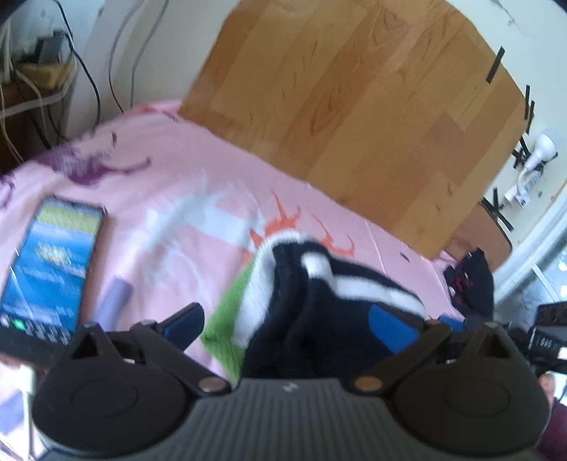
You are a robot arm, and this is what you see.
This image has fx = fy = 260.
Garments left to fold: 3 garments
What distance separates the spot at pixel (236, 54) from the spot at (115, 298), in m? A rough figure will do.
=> 0.49 meters.
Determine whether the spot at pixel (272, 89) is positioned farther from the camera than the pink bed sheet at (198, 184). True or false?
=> True.
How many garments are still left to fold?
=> There are 3 garments left to fold.
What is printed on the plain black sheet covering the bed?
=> The sheet isn't plain black; it is mostly pink with a printed pattern.
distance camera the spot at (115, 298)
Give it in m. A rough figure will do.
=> 0.16 meters.
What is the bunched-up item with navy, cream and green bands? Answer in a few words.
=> A crumpled piece of striped fabric
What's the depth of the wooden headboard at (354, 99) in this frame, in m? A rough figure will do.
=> 0.48 meters.
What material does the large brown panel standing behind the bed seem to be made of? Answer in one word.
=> Wood
